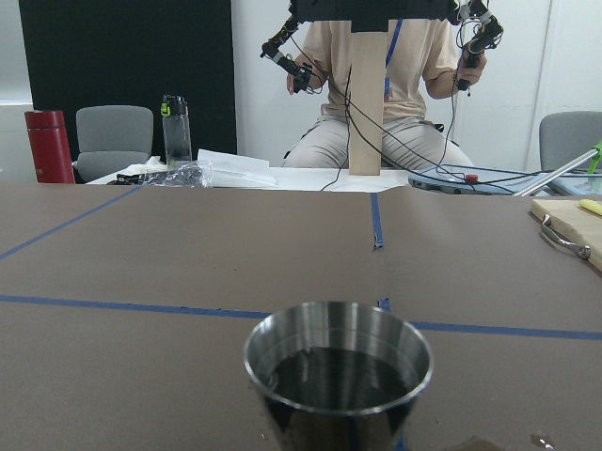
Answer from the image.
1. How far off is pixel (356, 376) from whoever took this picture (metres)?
0.132 metres
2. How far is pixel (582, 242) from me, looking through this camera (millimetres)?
461 millimetres
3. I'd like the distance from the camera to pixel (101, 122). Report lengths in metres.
2.384 metres
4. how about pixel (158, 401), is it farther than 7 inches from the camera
Yes
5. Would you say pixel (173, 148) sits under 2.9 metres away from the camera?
Yes
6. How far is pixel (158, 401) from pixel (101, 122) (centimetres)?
244.7 centimetres
